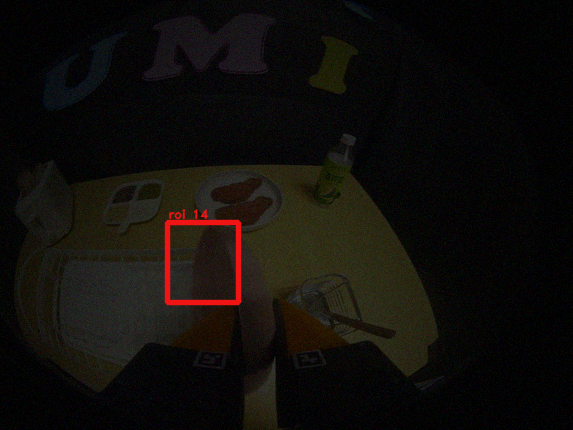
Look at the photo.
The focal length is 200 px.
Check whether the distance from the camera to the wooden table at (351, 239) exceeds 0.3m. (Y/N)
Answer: Y
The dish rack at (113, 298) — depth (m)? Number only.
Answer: 0.198
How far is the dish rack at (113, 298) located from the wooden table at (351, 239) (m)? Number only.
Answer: 0.505
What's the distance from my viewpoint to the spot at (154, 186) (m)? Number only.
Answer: 0.407
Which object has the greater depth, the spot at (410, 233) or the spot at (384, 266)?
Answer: spot at (410, 233)
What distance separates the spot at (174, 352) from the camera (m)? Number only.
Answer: 0.052
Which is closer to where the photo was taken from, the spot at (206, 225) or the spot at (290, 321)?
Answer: spot at (290, 321)
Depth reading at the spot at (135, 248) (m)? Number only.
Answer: 0.290
